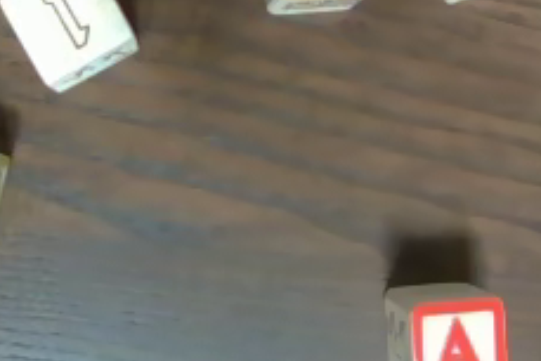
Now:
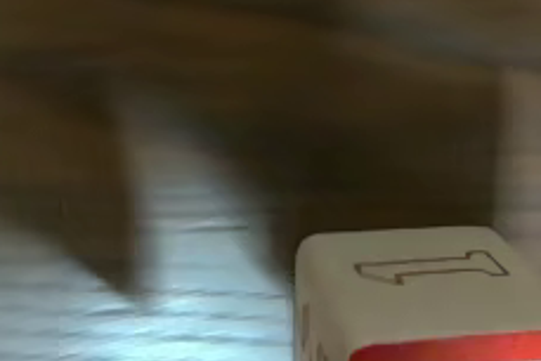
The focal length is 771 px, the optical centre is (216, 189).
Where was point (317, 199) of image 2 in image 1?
[408, 268]
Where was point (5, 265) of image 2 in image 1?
[278, 289]
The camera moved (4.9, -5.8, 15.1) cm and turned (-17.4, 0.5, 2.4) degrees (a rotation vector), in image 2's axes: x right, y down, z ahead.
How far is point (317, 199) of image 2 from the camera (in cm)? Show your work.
Match in image 1: (408, 268)
Lens distortion: small
Corrected for the turn = (408, 268) rotated by (17.4, -0.5, -2.4) degrees = (402, 23)
Parallax in y = 23 - 199 = -176 px
Pixels from centre = 23 - 189 = -166 px
Depth = (focal length * move down - pixels from centre * move ahead) / parallax = (771 * (-5.8) - (-166) * 15.1) / (-176) = (-4471.8 - (-2506.6)) / (-176) = -1965.2 / (-176) = 11.2 cm
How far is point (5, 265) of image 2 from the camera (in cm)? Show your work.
Match in image 1: (278, 289)
Lens distortion: small
Corrected for the turn = (278, 289) rotated by (17.4, -0.5, -2.4) degrees = (271, 50)
Parallax in x = 271 - 5 = 266 px
Pixels from centre = 271 - 216 = 55 px
Depth = (focal length * move right - pixels from centre * move ahead) / parallax = (771 * 4.9 - 55 * 15.1) / 266 = (3777.9 - 830.5) / 266 = 2947.4 / 266 = 11.1 cm
